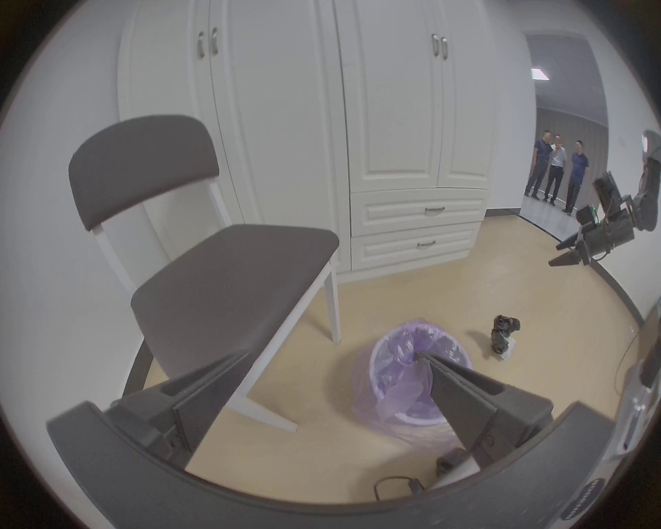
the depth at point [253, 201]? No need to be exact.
579 millimetres

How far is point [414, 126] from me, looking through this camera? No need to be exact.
512 millimetres

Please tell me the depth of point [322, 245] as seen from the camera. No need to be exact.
343 millimetres

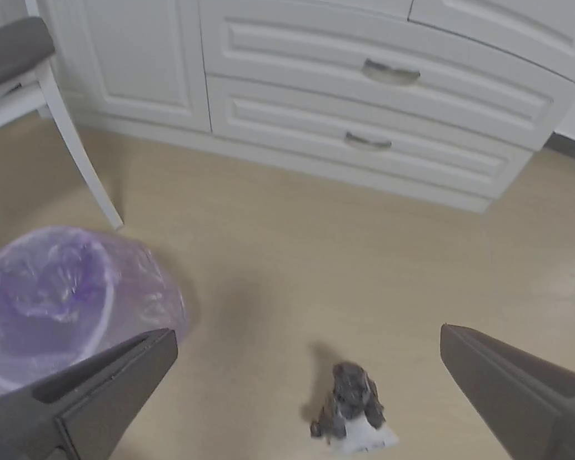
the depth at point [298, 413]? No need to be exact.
461 millimetres

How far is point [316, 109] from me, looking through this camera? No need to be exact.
601 millimetres

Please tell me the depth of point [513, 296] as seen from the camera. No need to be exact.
598 millimetres

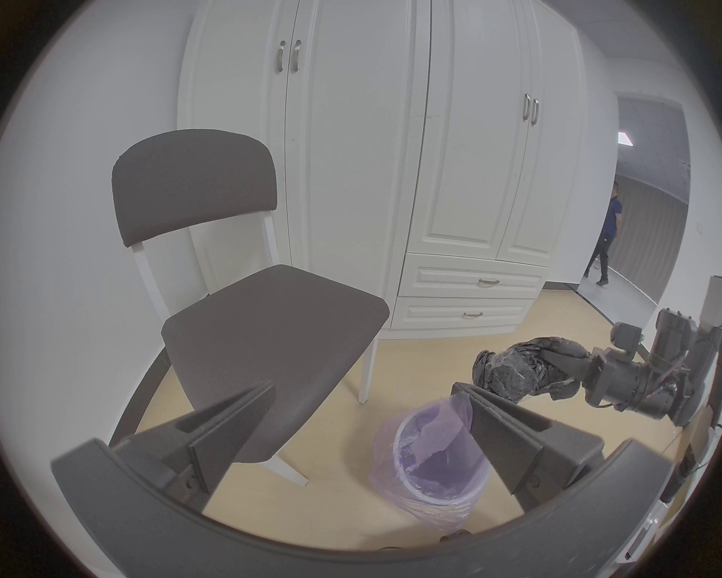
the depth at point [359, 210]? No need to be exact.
586 millimetres

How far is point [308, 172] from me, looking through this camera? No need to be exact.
510 millimetres

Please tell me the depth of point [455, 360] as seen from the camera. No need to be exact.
821 millimetres

